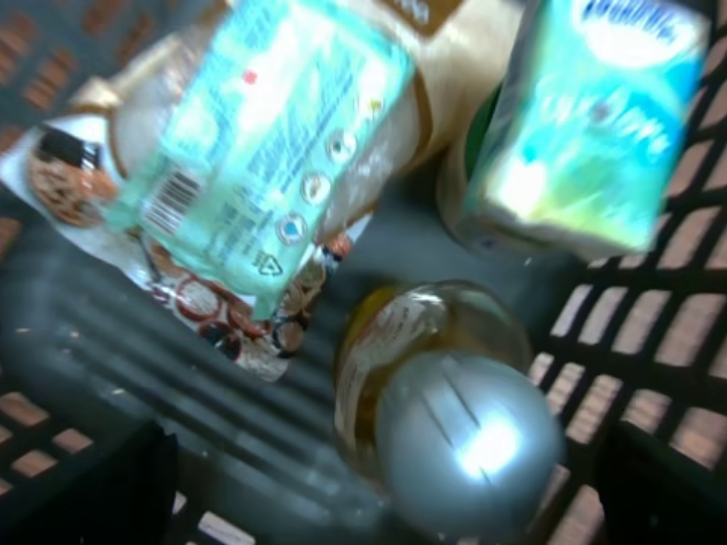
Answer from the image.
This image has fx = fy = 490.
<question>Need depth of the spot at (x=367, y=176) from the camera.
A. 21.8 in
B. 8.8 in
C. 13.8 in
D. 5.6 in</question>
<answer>B. 8.8 in</answer>
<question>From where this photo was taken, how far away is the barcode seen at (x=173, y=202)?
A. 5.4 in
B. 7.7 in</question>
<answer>B. 7.7 in</answer>
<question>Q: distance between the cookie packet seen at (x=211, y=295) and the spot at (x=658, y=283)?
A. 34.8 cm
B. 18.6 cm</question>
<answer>B. 18.6 cm</answer>
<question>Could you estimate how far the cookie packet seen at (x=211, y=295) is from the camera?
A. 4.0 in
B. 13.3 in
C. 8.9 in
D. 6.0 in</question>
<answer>C. 8.9 in</answer>
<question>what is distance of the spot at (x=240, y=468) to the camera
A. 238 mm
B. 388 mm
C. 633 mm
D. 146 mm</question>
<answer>A. 238 mm</answer>
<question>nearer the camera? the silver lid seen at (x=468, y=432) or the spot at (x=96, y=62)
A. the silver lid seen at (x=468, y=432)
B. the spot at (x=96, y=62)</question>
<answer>A. the silver lid seen at (x=468, y=432)</answer>
